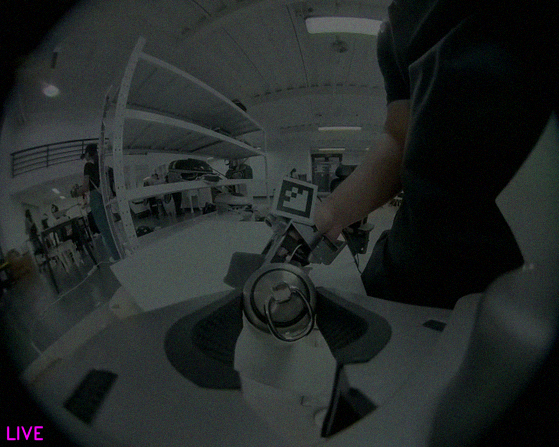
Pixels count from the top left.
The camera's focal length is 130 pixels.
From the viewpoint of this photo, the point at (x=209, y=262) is 354 millimetres away.
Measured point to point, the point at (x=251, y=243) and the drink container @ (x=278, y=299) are 404 millimetres apart.
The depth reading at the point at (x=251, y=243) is 468 millimetres.
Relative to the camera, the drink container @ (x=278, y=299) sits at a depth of 77 millimetres.
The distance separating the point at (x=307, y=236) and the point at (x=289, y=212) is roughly 43 millimetres.
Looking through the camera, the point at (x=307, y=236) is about 191 millimetres away.
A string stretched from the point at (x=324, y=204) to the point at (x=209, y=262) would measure 344 millimetres.
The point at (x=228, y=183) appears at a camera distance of 1167 millimetres.
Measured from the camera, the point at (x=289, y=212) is 190 millimetres away.
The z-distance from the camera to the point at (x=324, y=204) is 234 millimetres.
